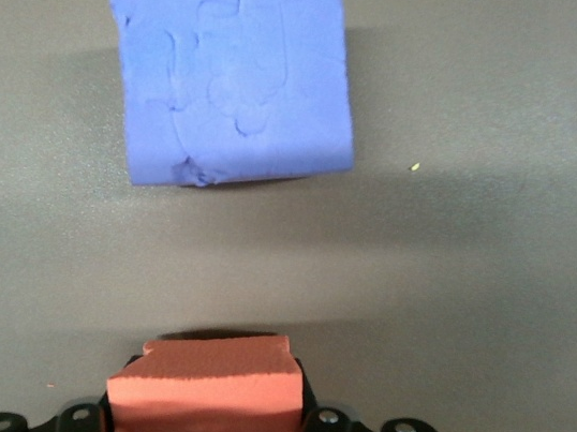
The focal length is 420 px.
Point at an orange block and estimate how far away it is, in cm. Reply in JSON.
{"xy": [206, 410], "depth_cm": 12.1}
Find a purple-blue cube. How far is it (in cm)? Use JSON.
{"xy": [234, 58], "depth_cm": 10.9}
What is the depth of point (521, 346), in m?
0.174
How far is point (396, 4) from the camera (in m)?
0.160
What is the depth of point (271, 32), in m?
0.108
